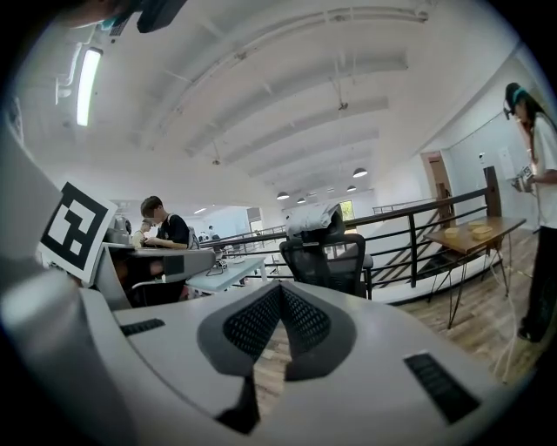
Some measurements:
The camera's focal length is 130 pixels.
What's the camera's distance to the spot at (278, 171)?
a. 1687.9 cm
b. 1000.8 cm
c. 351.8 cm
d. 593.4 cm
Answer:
d
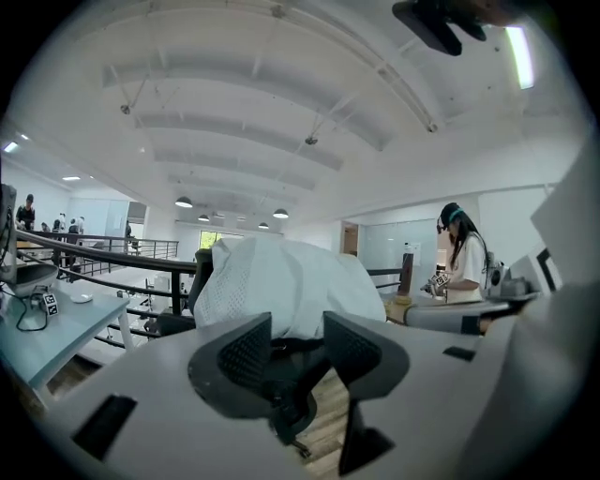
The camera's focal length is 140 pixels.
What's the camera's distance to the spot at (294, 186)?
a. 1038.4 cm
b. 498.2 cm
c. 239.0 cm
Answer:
b
